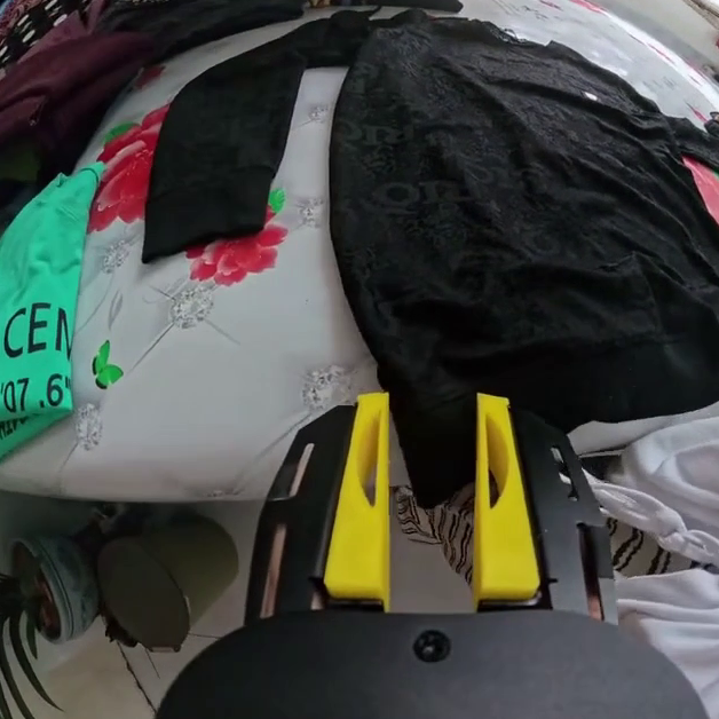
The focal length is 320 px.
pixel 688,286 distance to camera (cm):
18.9
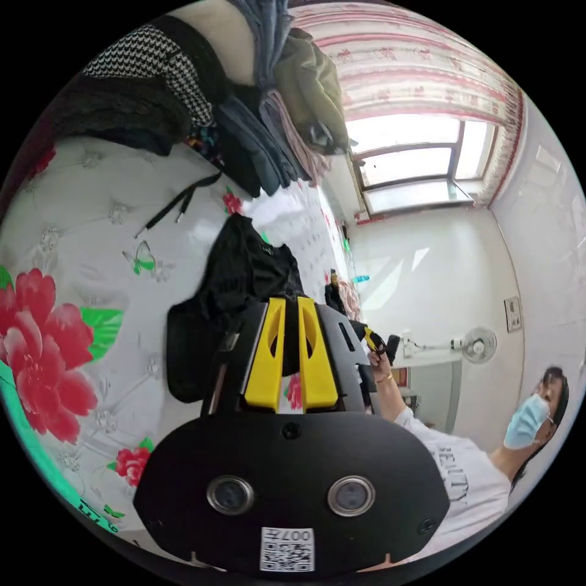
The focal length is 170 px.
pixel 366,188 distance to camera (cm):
186.0
